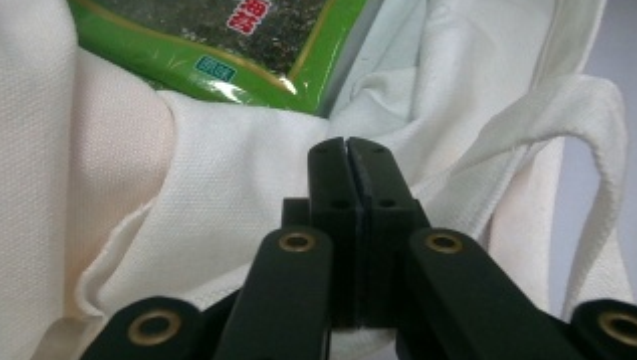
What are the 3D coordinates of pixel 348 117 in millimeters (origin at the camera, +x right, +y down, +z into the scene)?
(10, -21, 149)

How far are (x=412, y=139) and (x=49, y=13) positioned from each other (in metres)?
0.099

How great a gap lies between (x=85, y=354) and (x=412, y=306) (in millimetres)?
52

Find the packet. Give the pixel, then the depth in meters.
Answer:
(222, 7), 0.162 meters

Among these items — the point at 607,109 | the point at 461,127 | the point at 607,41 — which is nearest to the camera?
the point at 607,109

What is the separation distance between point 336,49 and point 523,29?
0.238 ft

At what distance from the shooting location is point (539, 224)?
16.8cm

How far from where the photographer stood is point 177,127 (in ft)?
0.368

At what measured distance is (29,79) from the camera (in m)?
0.081

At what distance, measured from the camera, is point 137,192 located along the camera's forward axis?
4.35 inches

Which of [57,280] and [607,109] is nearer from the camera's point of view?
[57,280]

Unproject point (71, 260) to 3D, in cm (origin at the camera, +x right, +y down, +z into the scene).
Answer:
(-5.3, 1.7, 9.3)

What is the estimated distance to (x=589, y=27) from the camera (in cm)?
15.3

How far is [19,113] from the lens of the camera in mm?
78

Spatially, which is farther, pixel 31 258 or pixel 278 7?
pixel 278 7

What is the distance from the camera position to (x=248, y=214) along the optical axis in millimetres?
102

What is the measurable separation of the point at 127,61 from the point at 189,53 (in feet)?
0.067

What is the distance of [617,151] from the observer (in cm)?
10.5
